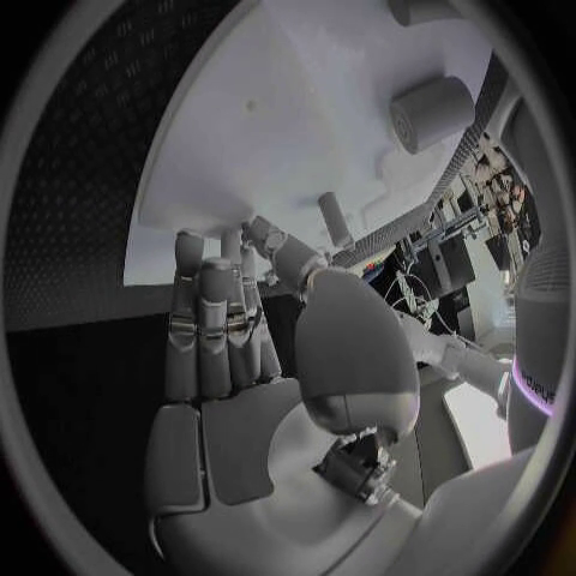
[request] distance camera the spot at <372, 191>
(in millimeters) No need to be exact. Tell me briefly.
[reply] Roughly 166 millimeters.
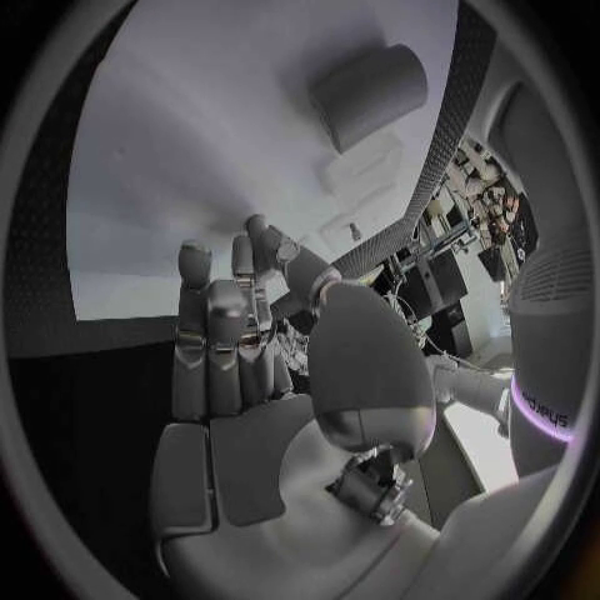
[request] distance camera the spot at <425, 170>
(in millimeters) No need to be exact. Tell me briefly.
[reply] Roughly 176 millimeters.
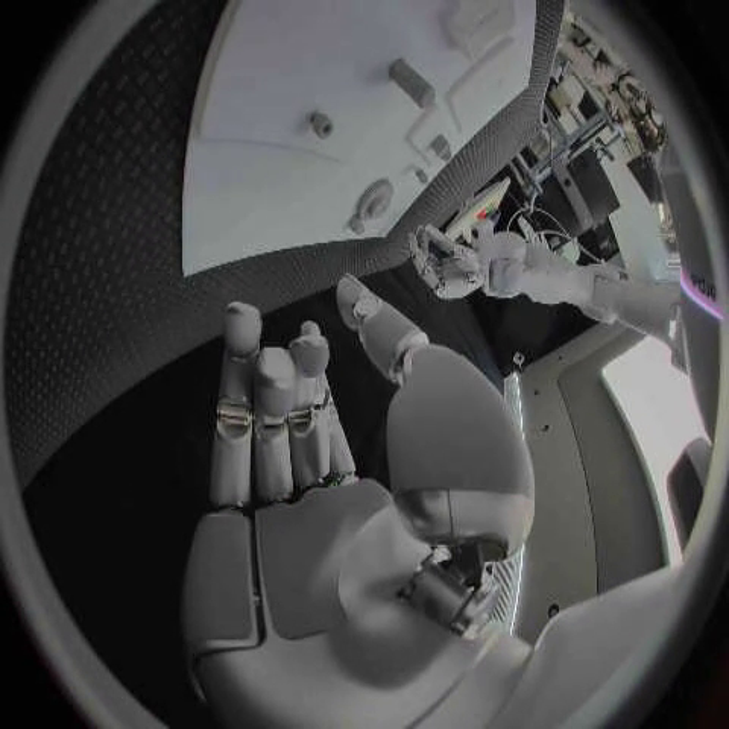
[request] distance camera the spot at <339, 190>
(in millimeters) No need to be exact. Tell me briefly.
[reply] Roughly 204 millimeters.
